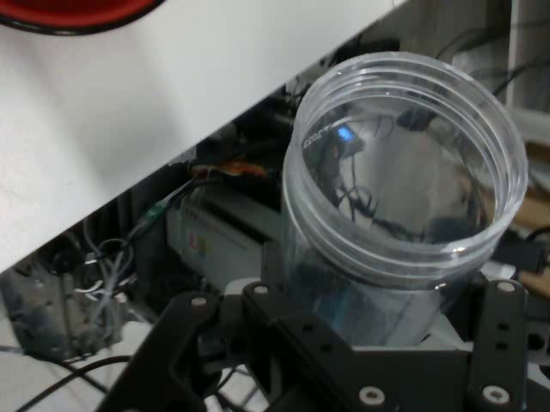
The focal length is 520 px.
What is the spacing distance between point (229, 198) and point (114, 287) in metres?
0.23

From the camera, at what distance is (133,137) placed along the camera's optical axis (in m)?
0.32

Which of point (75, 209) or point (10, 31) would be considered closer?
point (10, 31)

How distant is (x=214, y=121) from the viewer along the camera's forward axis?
1.181 ft

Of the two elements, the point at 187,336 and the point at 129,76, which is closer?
the point at 187,336

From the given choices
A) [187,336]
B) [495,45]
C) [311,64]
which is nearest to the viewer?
[187,336]

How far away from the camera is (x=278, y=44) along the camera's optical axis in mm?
374

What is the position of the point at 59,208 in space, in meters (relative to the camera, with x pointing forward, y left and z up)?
(0.308, 0.127, -0.002)

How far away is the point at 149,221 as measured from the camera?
73.4 centimetres

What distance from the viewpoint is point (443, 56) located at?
1349mm

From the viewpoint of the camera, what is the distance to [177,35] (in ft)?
1.05

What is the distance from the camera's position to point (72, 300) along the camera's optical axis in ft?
2.46

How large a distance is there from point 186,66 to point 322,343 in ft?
0.85

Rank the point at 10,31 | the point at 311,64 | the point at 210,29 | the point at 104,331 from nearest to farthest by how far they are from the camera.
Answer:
1. the point at 10,31
2. the point at 210,29
3. the point at 311,64
4. the point at 104,331

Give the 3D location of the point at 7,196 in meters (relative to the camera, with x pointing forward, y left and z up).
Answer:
(0.286, 0.146, 0.005)

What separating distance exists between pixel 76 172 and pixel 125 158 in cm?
3.1

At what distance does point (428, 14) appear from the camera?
1258 mm

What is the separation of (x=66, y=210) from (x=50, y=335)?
0.53 m

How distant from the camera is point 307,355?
106 mm

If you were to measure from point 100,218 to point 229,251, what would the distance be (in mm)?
192

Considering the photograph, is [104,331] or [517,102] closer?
[104,331]

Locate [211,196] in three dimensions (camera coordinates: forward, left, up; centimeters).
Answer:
(71.7, 8.8, 1.2)

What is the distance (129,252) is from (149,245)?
3.1 cm
